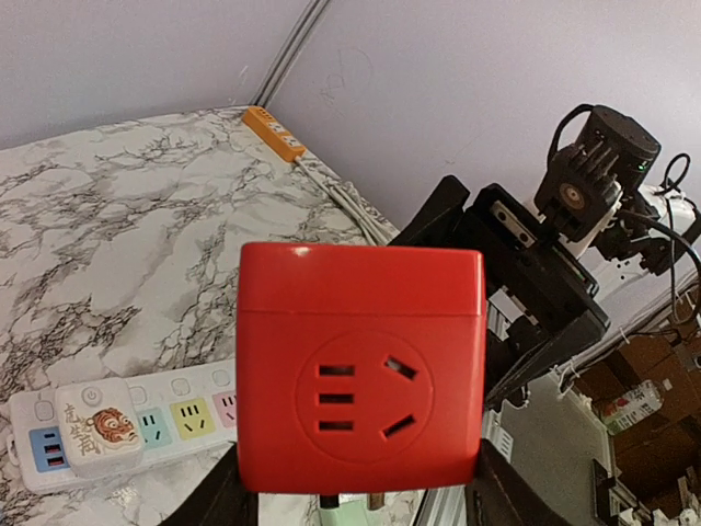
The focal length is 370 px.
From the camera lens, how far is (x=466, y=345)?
8.1 centimetres

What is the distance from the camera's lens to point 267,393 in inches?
2.98

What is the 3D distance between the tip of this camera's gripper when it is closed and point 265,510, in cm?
27.1

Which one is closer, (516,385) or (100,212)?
(516,385)

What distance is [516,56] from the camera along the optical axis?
1.957 ft

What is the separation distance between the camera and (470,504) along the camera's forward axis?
3.36 inches

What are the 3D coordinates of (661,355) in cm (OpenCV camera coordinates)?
(195.4, 54.8, 178.8)

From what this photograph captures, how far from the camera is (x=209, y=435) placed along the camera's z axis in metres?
0.280

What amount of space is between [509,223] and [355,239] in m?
0.460

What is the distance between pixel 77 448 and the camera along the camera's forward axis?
0.165 metres

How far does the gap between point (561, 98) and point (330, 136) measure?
51.5 cm

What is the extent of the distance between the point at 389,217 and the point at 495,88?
0.372 m

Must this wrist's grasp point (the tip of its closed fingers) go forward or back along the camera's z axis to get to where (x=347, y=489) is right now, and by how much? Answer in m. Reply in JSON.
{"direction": "back", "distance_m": 0.018}

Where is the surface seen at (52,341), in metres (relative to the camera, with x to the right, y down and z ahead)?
(-0.286, 0.066, 0.261)

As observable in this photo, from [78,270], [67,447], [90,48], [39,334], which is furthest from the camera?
[90,48]

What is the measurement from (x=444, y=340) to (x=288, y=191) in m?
0.609

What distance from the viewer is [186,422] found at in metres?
0.275

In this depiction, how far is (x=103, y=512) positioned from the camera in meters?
0.203

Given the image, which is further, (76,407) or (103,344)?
(103,344)

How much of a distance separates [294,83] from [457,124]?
399mm

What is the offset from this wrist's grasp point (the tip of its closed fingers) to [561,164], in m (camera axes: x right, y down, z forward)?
(0.093, -0.102, 0.056)

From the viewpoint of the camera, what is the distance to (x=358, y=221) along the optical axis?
712 mm

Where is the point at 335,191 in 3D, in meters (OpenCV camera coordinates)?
(-0.043, -0.156, 0.720)

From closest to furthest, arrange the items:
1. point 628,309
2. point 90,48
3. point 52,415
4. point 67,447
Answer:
point 67,447 < point 52,415 < point 90,48 < point 628,309

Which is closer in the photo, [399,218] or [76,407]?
[76,407]

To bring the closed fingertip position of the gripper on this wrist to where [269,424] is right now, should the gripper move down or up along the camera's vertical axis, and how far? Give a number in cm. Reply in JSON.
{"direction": "up", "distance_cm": 1.9}

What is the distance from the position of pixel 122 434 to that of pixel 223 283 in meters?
0.263
